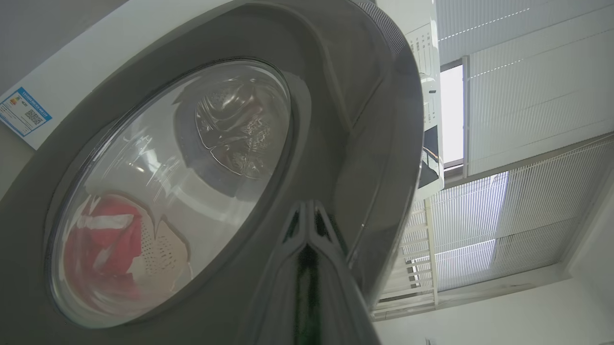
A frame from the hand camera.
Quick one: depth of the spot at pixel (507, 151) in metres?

1.52

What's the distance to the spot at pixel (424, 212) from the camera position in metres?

1.70

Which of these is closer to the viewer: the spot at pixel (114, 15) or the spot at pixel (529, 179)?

spot at pixel (114, 15)

